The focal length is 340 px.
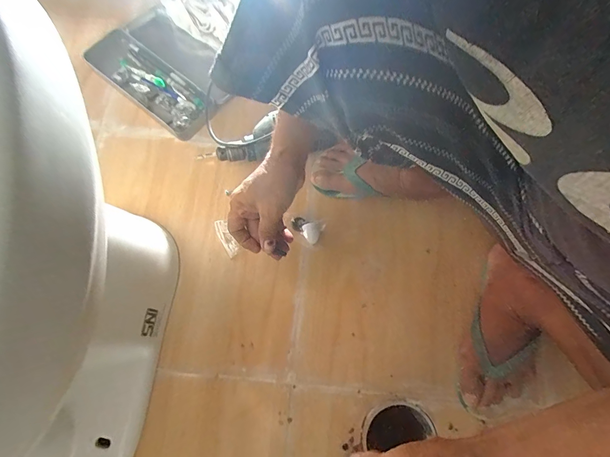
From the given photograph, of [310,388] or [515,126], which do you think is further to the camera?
[310,388]

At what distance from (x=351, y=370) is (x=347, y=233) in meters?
0.22

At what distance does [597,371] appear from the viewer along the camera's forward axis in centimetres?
38.5

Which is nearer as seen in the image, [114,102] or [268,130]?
[268,130]

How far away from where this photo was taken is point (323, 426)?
1.704ft

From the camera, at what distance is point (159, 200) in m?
0.61

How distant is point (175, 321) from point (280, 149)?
32.2 centimetres

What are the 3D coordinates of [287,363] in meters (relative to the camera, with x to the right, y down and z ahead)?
(-0.028, 0.213, 0.541)

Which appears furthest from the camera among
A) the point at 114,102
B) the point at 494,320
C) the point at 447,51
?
the point at 114,102

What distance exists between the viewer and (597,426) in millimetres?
272

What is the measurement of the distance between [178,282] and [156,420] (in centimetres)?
20.6

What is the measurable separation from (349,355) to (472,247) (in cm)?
28.9

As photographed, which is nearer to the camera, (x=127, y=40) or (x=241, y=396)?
(x=241, y=396)

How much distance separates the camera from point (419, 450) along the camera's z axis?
39.0 centimetres

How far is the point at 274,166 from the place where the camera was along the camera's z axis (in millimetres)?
430

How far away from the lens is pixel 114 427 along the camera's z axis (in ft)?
1.61

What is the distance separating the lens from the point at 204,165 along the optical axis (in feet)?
2.06

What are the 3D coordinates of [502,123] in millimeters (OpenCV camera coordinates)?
(117, -62, 202)

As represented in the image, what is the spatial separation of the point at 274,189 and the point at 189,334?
0.917 feet

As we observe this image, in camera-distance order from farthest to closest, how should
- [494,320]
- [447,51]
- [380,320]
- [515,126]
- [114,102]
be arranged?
[114,102] → [380,320] → [494,320] → [447,51] → [515,126]

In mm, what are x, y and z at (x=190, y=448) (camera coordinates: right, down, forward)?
(-170, 327, 507)

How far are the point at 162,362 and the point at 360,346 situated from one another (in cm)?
31.3

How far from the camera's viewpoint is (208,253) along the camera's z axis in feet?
1.91
